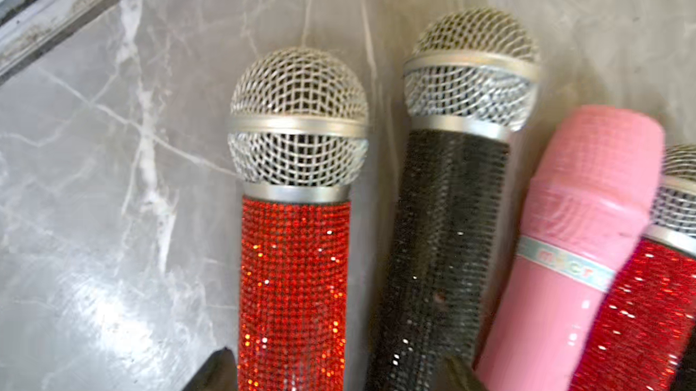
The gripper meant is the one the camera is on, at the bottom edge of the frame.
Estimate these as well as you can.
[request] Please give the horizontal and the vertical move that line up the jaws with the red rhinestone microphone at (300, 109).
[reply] left 0.009 metres, then up 0.056 metres
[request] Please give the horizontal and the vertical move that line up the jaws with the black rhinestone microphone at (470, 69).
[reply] right 0.048 metres, then up 0.062 metres
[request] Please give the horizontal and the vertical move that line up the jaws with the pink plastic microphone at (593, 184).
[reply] right 0.107 metres, then up 0.019 metres
